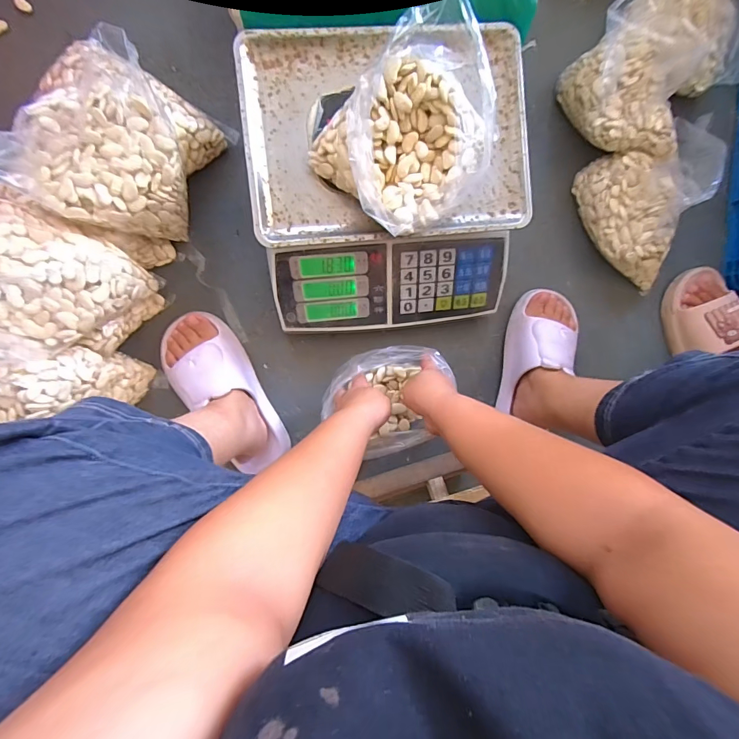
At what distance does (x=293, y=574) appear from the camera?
25.7 centimetres

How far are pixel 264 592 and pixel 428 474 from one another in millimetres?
398

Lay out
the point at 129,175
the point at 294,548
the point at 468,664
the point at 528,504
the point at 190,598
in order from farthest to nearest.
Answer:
the point at 129,175
the point at 528,504
the point at 294,548
the point at 190,598
the point at 468,664

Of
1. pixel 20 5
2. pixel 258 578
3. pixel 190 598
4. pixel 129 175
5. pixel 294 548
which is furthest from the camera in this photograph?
pixel 20 5

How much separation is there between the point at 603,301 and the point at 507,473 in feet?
1.497

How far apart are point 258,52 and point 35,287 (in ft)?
1.178

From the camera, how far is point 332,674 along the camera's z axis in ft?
0.456

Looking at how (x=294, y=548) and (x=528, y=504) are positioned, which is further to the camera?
(x=528, y=504)

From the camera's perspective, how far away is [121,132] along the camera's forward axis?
46.0cm

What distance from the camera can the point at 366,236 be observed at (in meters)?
0.487

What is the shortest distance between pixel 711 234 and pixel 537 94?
14.77 inches

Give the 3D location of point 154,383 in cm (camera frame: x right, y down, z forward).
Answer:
(-30.5, 2.0, 58.0)

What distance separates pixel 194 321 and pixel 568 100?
619 millimetres

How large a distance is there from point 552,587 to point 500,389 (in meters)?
0.399

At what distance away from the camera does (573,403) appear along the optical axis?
50.6 cm

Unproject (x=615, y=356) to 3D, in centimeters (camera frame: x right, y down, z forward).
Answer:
(39.2, -2.0, 65.2)

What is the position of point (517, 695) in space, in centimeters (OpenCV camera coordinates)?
(4.7, 10.3, 12.9)

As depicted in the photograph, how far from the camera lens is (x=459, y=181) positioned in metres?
0.455

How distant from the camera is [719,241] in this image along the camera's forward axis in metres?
0.672

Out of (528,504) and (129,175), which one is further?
(129,175)

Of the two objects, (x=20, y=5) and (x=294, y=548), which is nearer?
(x=294, y=548)

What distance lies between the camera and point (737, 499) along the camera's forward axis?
26.5 centimetres

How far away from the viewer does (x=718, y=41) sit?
0.565 metres
